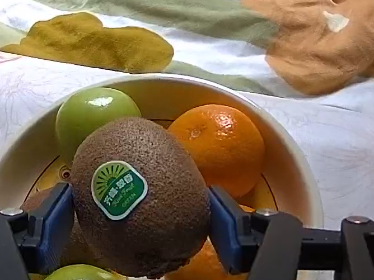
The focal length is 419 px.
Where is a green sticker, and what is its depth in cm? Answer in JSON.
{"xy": [139, 197], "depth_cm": 11.9}
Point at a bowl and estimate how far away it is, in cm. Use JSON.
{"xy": [303, 174], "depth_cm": 21.0}
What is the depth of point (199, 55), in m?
0.549
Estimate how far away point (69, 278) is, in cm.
18.2
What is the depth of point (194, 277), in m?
0.174
